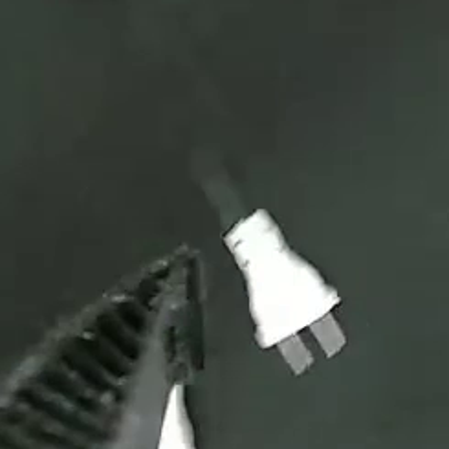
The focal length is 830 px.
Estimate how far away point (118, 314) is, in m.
0.113
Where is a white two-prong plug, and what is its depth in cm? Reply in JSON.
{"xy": [292, 299], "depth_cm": 27.8}
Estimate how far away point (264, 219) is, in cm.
27.1
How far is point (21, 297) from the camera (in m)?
0.250
